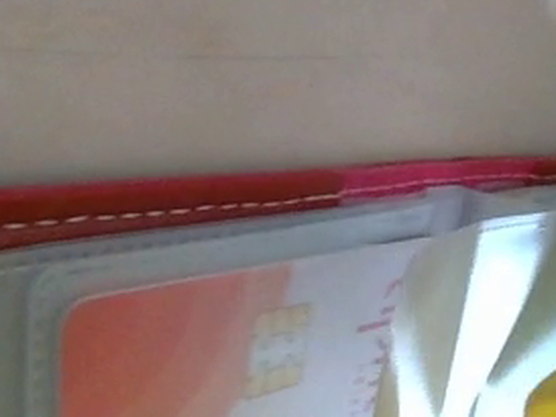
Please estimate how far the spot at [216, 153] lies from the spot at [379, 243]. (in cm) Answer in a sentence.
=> The vector from the spot at [216, 153] to the spot at [379, 243] has a length of 3.0 cm.
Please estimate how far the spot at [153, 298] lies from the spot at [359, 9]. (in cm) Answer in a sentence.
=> The vector from the spot at [153, 298] to the spot at [359, 9] has a length of 4.2 cm.
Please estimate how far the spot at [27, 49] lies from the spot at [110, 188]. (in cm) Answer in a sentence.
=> The vector from the spot at [27, 49] to the spot at [110, 188] has a length of 1.6 cm.
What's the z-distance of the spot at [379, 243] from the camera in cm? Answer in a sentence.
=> The camera depth at the spot at [379, 243] is 10.9 cm.
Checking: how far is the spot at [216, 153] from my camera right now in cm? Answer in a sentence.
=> The spot at [216, 153] lies at roughly 9.1 cm from the camera.
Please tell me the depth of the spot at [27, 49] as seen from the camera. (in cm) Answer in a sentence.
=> The distance between the lens and the spot at [27, 49] is 7.5 cm.
